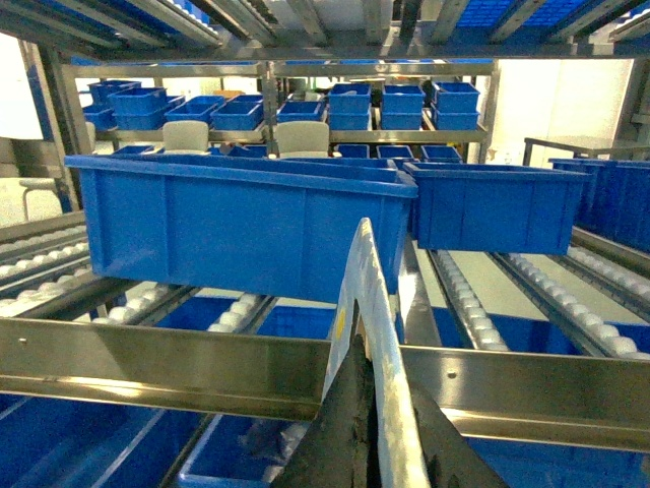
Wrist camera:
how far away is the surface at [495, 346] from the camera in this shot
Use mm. It's 467 millimetres away.
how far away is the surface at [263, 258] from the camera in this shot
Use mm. It's 544 millimetres away.
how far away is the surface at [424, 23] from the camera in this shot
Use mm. It's 977 millimetres away.
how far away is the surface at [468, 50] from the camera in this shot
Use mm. It's 1046 millimetres away.
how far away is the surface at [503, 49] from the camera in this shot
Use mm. It's 1044 millimetres away.
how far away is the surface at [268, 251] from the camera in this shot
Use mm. It's 539 millimetres away.
